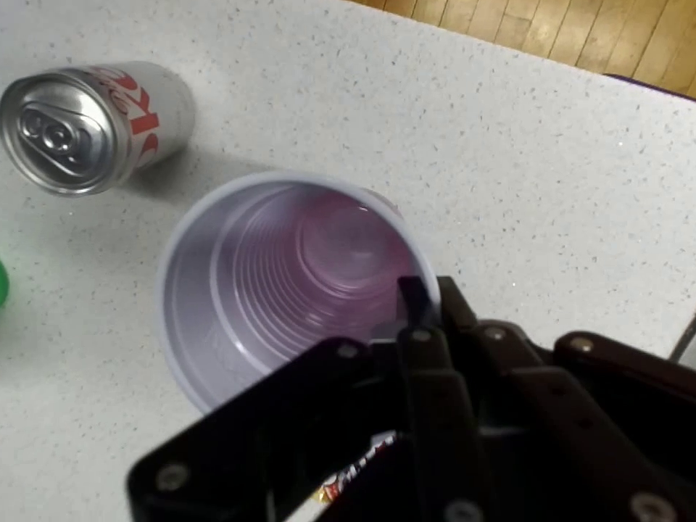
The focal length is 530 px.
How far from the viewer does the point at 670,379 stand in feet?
0.36

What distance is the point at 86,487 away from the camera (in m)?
0.44

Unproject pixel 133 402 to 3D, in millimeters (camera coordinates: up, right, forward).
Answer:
(-110, -167, 408)

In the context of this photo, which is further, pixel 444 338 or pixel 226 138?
pixel 226 138

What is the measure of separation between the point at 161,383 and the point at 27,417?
122 millimetres

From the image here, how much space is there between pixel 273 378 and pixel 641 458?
0.07 m

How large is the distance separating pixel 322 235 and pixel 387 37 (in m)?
0.13

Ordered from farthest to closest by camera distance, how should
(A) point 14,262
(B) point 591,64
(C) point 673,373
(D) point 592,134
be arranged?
1. (B) point 591,64
2. (A) point 14,262
3. (D) point 592,134
4. (C) point 673,373

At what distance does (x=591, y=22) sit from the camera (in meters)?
1.08

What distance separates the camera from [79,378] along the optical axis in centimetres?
40.4

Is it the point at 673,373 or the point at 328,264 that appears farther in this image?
the point at 328,264

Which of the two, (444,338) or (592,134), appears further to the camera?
(592,134)

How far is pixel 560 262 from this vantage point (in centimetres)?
34.3

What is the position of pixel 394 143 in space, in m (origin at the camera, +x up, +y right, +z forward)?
(0.072, 0.028, 0.325)

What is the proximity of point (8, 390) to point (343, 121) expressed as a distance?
33.7 centimetres

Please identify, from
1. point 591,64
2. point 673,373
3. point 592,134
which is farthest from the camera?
point 591,64

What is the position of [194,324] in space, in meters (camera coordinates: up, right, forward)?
(-0.023, -0.057, 0.195)

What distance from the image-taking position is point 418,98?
31.5cm

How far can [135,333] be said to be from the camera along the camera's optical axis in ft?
1.27

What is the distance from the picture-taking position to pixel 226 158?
33.7 centimetres

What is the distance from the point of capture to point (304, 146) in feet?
1.08

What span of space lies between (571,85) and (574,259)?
10.6 cm

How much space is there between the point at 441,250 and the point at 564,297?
86 millimetres
